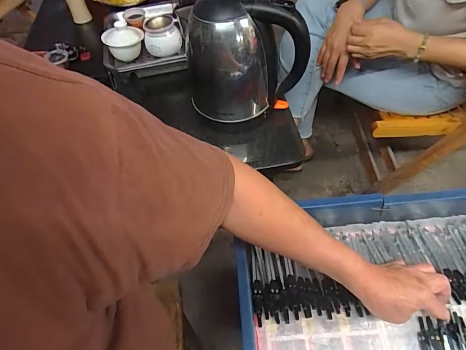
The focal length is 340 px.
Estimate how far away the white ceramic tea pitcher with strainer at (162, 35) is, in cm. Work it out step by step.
Edges: (163, 14), (163, 57)
Actual size ~ 9.1 cm
Size in pixels = 57 - 14 = 43 px
Distance from the camera = focal length * actual size / size in pixels = 340 * 9.1 / 43 = 72.0 cm
